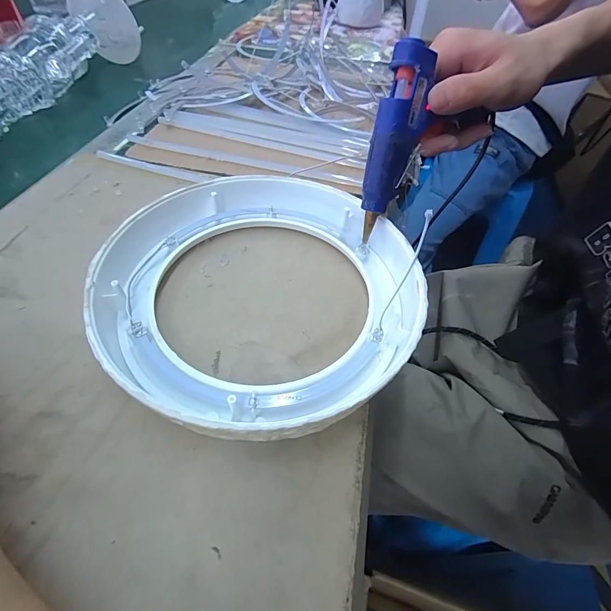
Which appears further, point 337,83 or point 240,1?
point 240,1

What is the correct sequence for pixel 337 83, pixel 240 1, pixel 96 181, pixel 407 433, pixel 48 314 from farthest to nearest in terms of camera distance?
pixel 240 1 → pixel 337 83 → pixel 96 181 → pixel 407 433 → pixel 48 314

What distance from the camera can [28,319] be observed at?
22.6 centimetres

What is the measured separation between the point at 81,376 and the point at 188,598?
134mm

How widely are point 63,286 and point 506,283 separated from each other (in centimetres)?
41.9

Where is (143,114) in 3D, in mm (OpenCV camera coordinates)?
(-208, -246, 428)

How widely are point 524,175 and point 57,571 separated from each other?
3.432ft

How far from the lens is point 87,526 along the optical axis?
0.156m

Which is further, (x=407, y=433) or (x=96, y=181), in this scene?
(x=96, y=181)

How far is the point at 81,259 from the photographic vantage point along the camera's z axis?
26.4 centimetres

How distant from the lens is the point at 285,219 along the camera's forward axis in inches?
11.55

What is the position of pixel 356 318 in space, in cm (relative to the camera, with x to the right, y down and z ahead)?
(3.7, 0.9, 24.2)

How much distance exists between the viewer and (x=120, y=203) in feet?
1.016

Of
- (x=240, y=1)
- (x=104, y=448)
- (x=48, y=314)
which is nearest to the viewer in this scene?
(x=104, y=448)

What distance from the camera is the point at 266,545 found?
158mm

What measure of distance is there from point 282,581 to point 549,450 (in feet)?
0.825

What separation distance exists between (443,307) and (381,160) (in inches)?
7.36

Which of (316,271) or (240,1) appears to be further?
(240,1)

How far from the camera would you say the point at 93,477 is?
16.9 centimetres

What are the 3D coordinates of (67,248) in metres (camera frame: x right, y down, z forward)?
(-0.194, -0.047, 0.271)

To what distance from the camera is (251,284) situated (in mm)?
259

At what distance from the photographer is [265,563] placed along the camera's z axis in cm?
15.4

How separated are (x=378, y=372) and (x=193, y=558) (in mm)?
137
